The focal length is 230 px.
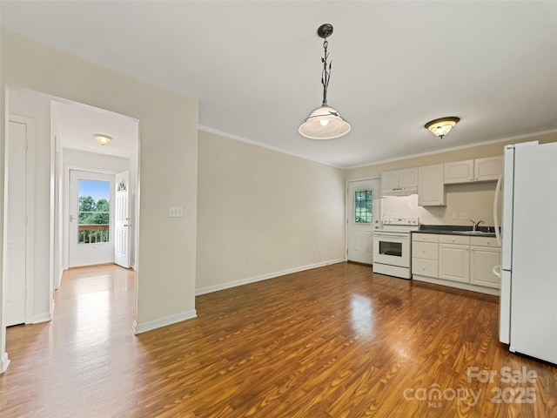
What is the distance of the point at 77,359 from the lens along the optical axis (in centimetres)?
195

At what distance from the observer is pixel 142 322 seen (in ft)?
7.93

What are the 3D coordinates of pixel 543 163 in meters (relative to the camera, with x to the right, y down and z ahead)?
(2.28, -0.39, 2.01)

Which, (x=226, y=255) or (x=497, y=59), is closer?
(x=497, y=59)

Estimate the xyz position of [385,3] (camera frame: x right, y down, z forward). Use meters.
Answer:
(0.69, -1.33, 1.52)

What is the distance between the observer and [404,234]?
466 centimetres

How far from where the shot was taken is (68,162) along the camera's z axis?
4.99m

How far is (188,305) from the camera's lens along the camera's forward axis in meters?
2.77

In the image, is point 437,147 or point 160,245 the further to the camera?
point 437,147

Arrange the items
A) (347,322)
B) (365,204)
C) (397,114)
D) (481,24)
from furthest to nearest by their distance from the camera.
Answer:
1. (365,204)
2. (397,114)
3. (347,322)
4. (481,24)

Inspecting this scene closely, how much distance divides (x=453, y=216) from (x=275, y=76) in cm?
441

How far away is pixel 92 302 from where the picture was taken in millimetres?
3209

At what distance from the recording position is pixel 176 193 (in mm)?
2680

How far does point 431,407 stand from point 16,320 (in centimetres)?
393

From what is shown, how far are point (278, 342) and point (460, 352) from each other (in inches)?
64.8

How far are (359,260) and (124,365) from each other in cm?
537

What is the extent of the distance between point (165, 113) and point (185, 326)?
7.74ft

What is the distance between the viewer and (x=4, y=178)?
70.8 inches

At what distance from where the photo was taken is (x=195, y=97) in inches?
111

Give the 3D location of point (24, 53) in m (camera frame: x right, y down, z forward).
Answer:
(-2.02, -1.24, 1.87)

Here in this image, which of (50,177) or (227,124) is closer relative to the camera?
(50,177)

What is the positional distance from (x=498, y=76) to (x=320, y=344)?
3.12m

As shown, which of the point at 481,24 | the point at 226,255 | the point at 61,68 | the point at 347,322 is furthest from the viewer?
the point at 226,255
